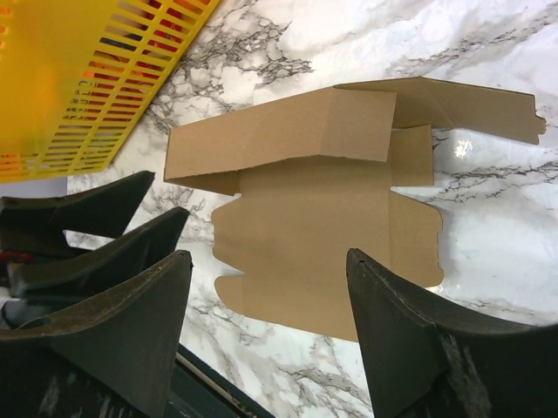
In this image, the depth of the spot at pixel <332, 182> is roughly 32.2 cm.
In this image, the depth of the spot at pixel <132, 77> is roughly 41.3 cm.
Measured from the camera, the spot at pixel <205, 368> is 46.1 cm away.
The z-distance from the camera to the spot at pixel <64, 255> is 27.3 cm.
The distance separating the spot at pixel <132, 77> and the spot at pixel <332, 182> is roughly 28.2 cm.
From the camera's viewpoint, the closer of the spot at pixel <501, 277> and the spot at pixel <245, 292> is the spot at pixel <501, 277>.
